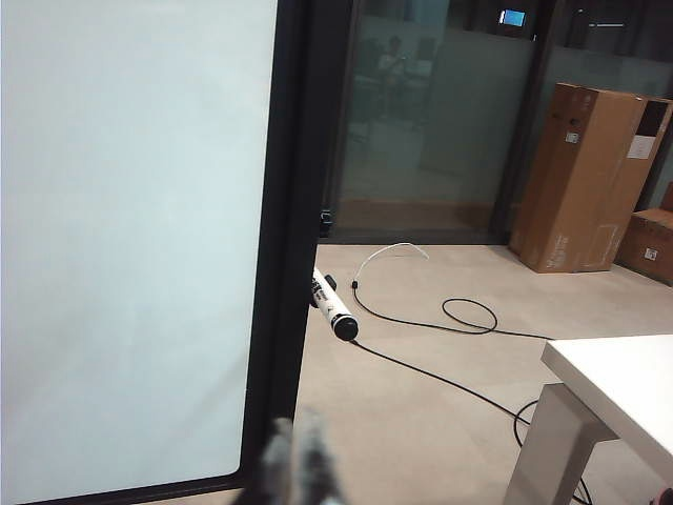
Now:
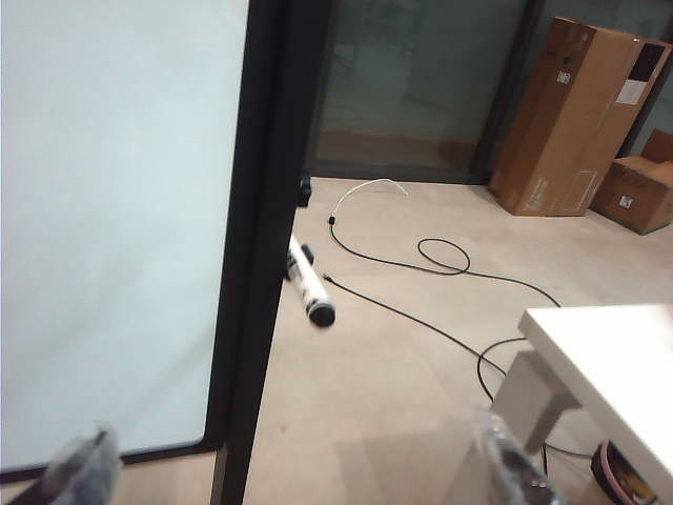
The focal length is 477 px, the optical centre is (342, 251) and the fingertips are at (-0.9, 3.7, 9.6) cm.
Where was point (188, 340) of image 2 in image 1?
[222, 368]
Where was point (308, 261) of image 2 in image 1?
[331, 288]
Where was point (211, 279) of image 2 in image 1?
[243, 305]
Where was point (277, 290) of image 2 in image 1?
[304, 313]
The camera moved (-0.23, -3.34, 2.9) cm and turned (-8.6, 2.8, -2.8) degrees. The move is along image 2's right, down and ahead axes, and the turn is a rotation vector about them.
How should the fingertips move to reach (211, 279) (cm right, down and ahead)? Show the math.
Same point in image 1: (243, 305)
Lens distortion: small
Without the rotation = (243, 305) rotated by (8.6, -2.8, 2.8) degrees = (218, 228)
Shift in y = 228 - 279 = -51 px
Pixels from centre = 228 - 251 = -23 px
Depth = (focal length × move down - pixels from centre × move ahead) / shift = (477 × (-3.34) - (-23) × 2.9) / (-51) = (-1593.18 - (-66.7)) / (-51) = -1526.48 / (-51) = 29.9 cm
Right of the camera = (x - centre x) × depth / focal length = (211 - 342) × 29.9 / 477 = -8.2 cm
Down from the camera = (y - centre y) × depth / focal length = (279 - 251) × 29.9 / 477 = 1.8 cm
From the fingertips = (right, down, depth) - fingertips = (-8.2, 1.8, 29.9) - (-0.9, 3.7, 9.6) = (-7.3, -1.9, 20.3) cm
Between the fingers? no
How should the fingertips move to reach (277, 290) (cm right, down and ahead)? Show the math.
Same point in image 1: (304, 313)
Lens distortion: small
Without the rotation = (304, 313) rotated by (8.6, -2.8, 2.8) degrees = (280, 239)
Shift in y = 239 - 290 = -51 px
Pixels from centre = 239 - 251 = -12 px
Depth = (focal length × move down - pixels from centre × move ahead) / shift = (477 × (-3.34) - (-12) × 2.9) / (-51) = (-1593.18 - (-34.8)) / (-51) = -1558.38 / (-51) = 30.6 cm
Right of the camera = (x - centre x) × depth / focal length = (277 - 342) × 30.6 / 477 = -4.2 cm
Down from the camera = (y - centre y) × depth / focal length = (290 - 251) × 30.6 / 477 = 2.5 cm
From the fingertips = (right, down, depth) - fingertips = (-4.2, 2.5, 30.6) - (-0.9, 3.7, 9.6) = (-3.3, -1.2, 21.0) cm
Between the fingers? no
